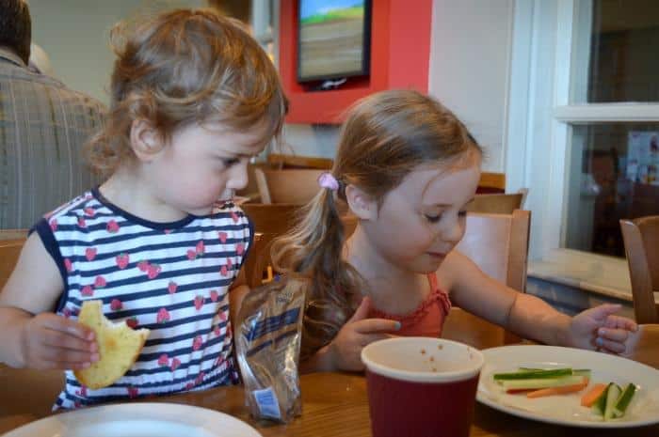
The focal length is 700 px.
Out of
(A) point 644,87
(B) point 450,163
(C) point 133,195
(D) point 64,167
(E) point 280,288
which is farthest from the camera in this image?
(A) point 644,87

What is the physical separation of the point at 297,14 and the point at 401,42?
145 cm

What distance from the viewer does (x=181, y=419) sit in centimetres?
65

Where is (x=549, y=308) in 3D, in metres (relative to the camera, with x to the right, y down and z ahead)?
(0.39, 0.16, 1.23)

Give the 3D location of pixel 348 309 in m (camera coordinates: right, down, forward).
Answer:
(0.03, 0.15, 1.18)

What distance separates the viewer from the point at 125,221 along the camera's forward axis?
91cm

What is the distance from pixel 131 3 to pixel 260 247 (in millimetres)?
6546

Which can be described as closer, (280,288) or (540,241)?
(280,288)

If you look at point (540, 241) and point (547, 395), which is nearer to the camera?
point (547, 395)

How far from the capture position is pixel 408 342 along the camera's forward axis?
24.2 inches

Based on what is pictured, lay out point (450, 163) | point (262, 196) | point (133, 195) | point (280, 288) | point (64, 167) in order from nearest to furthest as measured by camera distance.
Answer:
point (280, 288)
point (133, 195)
point (450, 163)
point (64, 167)
point (262, 196)

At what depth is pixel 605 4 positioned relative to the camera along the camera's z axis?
2531mm

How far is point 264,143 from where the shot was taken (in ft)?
2.99

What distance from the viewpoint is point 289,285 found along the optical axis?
75 cm

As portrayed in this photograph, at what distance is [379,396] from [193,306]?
1.53ft

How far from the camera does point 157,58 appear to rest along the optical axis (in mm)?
853

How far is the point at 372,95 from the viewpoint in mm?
1254

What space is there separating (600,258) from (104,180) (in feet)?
6.73

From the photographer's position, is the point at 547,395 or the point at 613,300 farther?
the point at 613,300

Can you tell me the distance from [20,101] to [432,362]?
159 cm

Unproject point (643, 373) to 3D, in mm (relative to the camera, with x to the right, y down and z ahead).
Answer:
(370, 183, 821)

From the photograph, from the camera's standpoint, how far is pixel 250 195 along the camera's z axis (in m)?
4.27

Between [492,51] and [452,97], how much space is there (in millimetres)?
284
